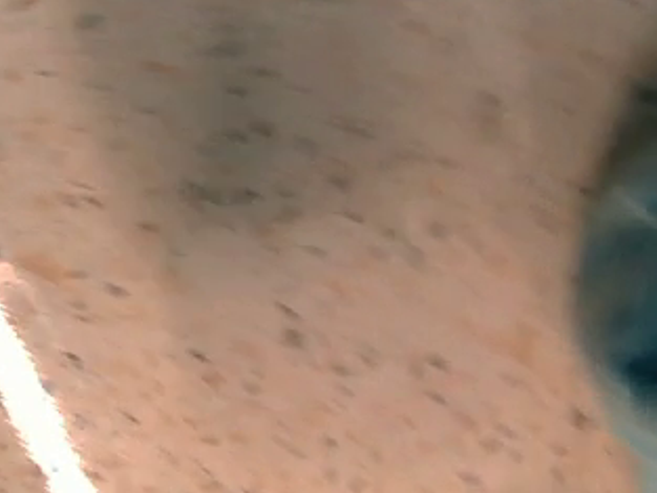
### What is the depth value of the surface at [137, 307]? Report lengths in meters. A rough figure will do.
0.12

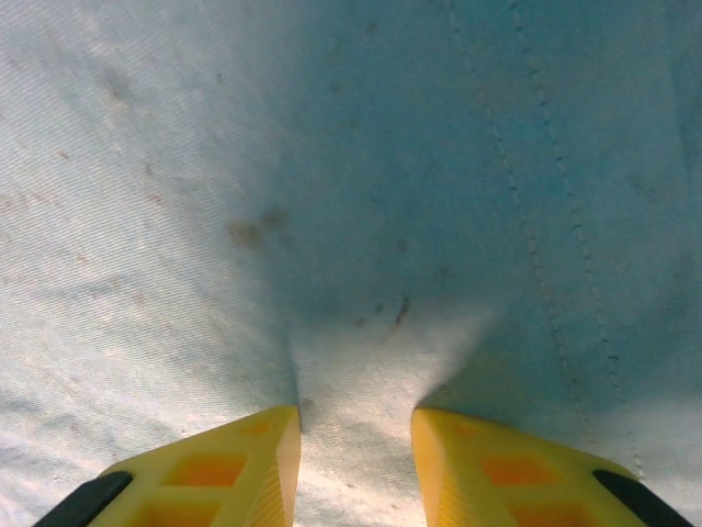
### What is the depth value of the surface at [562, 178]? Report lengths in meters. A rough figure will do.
0.06

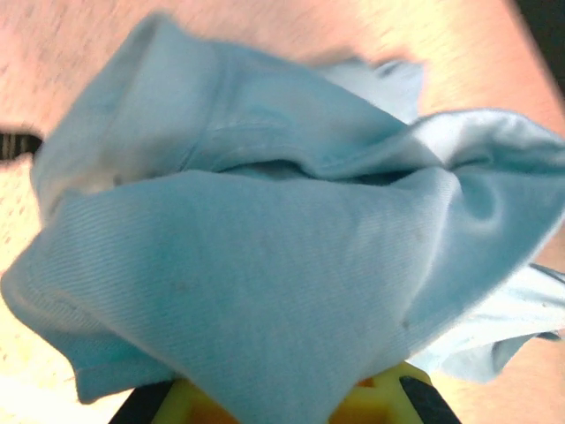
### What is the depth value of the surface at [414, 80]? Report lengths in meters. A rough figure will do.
0.36

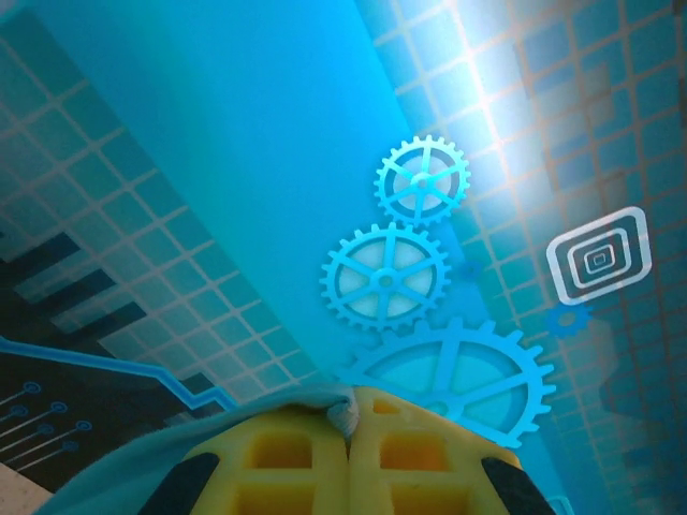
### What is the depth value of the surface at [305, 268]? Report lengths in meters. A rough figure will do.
0.39

